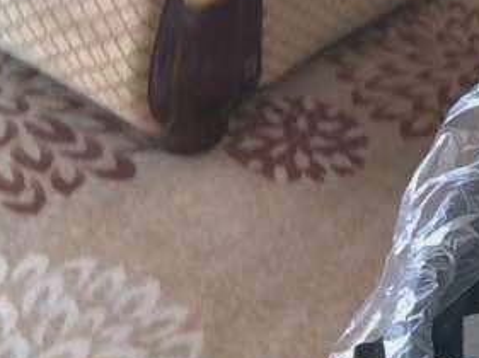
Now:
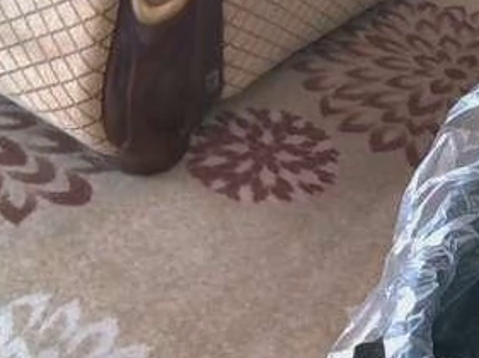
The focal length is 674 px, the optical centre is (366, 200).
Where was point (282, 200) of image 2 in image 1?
[315, 180]
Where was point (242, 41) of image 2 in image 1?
[280, 31]
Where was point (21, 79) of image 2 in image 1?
[74, 60]
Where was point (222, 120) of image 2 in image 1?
[259, 107]
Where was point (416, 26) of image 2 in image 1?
[446, 24]
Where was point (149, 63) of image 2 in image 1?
[193, 45]
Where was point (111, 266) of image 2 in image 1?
[154, 236]
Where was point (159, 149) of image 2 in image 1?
[200, 129]
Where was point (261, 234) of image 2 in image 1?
[295, 211]
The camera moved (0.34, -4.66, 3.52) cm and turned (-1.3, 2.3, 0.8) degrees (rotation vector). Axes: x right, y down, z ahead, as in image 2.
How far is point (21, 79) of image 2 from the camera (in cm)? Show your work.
Match in image 1: (74, 60)
Lens distortion: small
Without the rotation = (74, 60) rotated by (1.3, -2.3, -0.8) degrees = (38, 46)
Disparity in y = 46 - 79 = -33 px
Pixels from centre = 46 - 200 = -154 px
Depth = (focal length · move down - pixels from centre · move ahead) / disparity = (674 · (-4.66) - (-154) · 3.52) / (-33) = (-3140.84 - (-542.08)) / (-33) = -2598.76 / (-33) = 78.8 cm
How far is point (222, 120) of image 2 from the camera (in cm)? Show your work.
Match in image 1: (259, 107)
Lens distortion: small
Without the rotation = (259, 107) rotated by (1.3, -2.3, -0.8) degrees = (229, 92)
Disparity in y = 92 - 120 = -28 px
Pixels from centre = 92 - 200 = -108 px
Depth = (focal length · move down - pixels from centre · move ahead) / disparity = (674 · (-4.66) - (-108) · 3.52) / (-28) = (-3140.84 - (-380.16)) / (-28) = -2760.68 / (-28) = 98.6 cm
